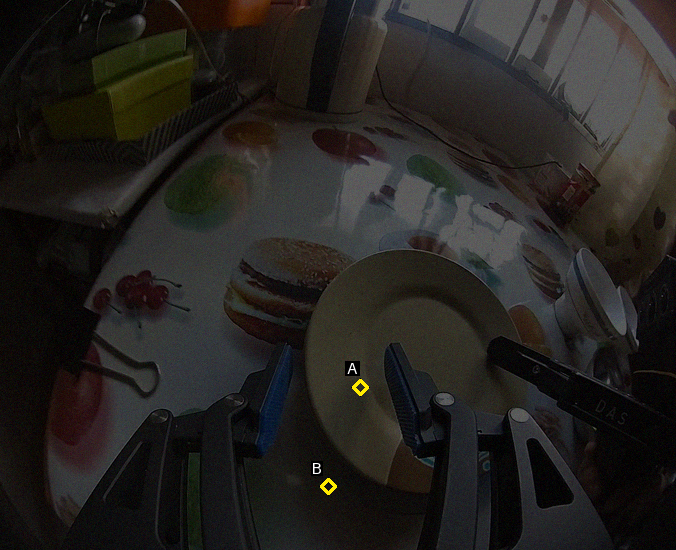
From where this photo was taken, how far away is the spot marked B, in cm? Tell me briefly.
Close to 11.0 cm.
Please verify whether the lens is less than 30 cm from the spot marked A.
Yes
